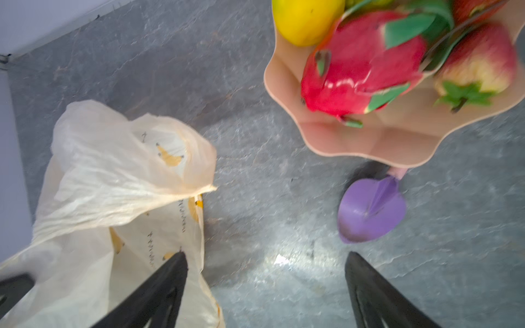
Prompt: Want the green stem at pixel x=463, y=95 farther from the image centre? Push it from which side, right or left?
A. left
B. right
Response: A

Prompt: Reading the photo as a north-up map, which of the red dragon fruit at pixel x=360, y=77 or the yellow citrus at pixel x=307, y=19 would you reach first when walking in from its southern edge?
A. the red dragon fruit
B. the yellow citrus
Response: A

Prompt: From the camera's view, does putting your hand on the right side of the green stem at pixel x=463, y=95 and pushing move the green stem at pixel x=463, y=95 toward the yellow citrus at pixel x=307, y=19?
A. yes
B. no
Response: A

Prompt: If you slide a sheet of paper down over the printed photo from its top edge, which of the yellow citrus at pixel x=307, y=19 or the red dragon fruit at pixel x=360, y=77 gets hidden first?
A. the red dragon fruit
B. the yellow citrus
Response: B

